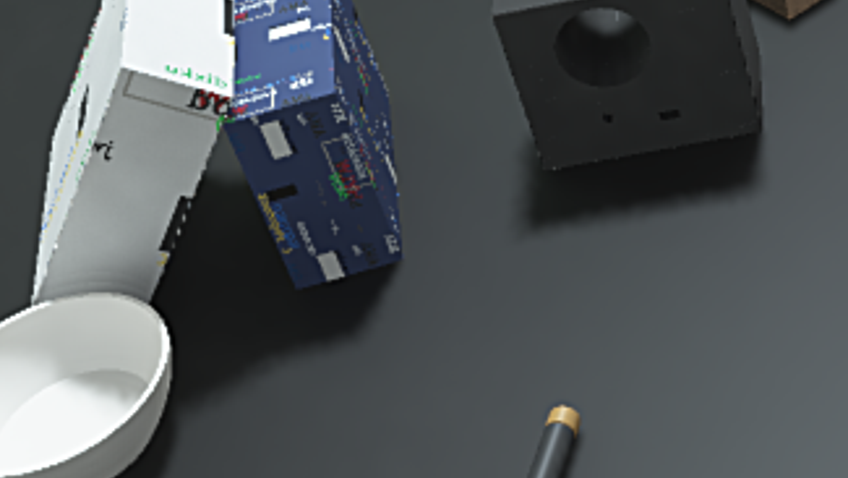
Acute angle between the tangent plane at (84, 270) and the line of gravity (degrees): 0°
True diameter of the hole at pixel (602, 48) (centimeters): 4.0 cm
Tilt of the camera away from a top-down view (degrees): 53°
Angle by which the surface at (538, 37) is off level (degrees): 90°
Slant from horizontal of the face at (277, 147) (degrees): 90°
